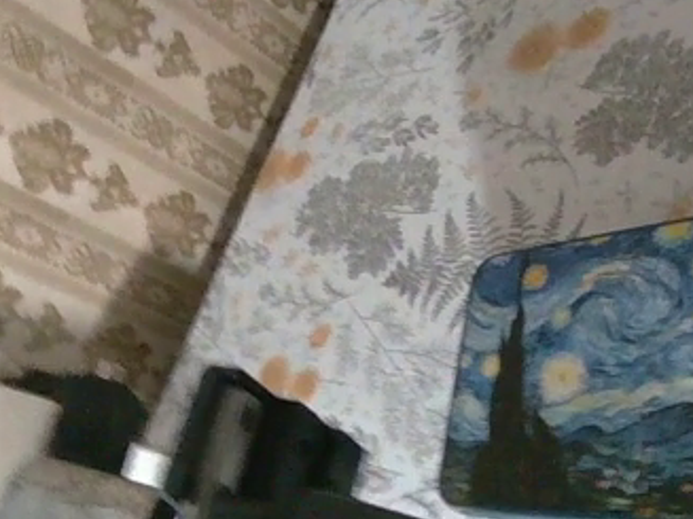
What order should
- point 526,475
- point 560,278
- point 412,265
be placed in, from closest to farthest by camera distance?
point 526,475 → point 560,278 → point 412,265

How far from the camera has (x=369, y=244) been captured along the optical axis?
61.8 centimetres

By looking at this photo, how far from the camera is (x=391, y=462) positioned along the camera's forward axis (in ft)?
1.670

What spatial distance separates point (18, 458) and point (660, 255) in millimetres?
286

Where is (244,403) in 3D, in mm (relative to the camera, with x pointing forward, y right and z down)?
(208, -26, 37)

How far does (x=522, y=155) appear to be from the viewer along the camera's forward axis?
1.781 feet

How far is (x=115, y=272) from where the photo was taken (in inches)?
30.97

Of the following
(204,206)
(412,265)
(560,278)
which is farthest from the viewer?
(204,206)

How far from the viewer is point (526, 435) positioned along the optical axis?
1.171 ft

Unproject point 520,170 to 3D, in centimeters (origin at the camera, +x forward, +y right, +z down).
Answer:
(53.9, 11.2, -5.7)

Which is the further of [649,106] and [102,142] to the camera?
[102,142]

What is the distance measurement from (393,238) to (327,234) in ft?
0.260

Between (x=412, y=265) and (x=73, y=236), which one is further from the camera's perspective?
(x=73, y=236)

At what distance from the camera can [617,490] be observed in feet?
1.035

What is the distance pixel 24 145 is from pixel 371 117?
11.93 inches

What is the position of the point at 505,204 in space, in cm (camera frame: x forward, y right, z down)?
(53.6, 10.2, -3.5)

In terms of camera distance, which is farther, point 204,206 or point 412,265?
point 204,206

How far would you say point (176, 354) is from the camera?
83.2 centimetres

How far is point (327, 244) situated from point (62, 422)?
521mm

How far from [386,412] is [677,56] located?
0.909 feet

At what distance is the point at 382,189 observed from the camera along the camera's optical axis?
2.090ft

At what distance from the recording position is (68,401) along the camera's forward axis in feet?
0.464

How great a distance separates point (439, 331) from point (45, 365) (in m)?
0.406
